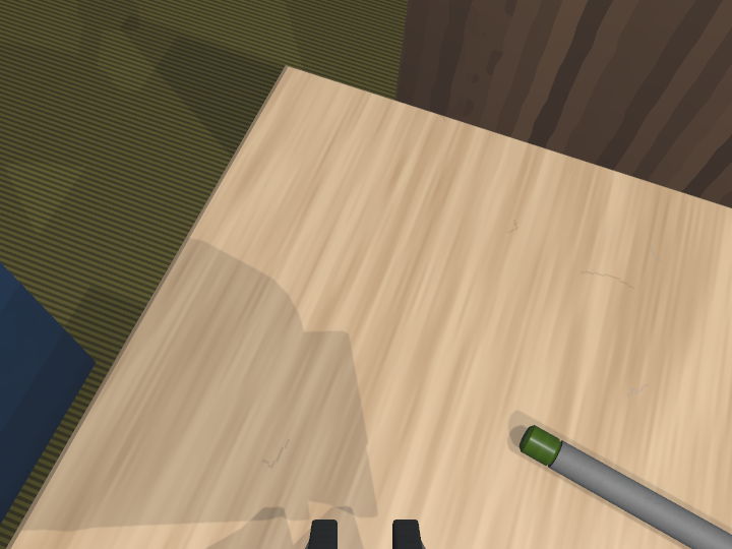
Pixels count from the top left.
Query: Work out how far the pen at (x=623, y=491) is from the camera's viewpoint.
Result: Roughly 17.1 centimeters
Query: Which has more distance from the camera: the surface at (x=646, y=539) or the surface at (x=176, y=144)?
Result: The surface at (x=176, y=144)
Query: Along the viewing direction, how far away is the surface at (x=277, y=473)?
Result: Roughly 17.7 centimeters
